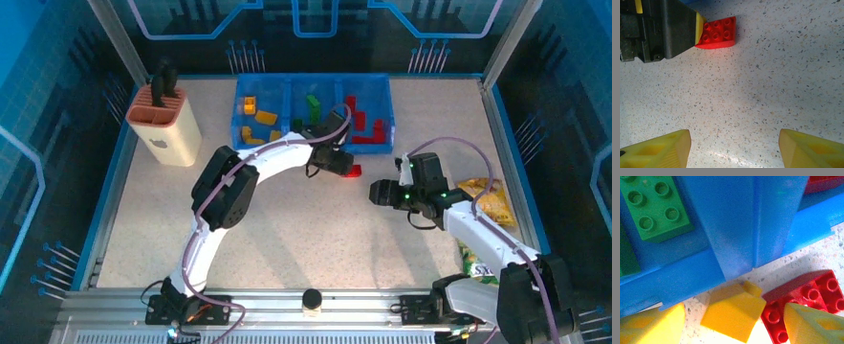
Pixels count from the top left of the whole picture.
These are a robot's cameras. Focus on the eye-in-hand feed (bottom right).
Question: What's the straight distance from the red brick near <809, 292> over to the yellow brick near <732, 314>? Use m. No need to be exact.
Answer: 0.06

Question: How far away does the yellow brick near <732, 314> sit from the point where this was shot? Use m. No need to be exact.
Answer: 0.08

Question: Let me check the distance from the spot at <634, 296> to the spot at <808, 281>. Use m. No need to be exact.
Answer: 0.11

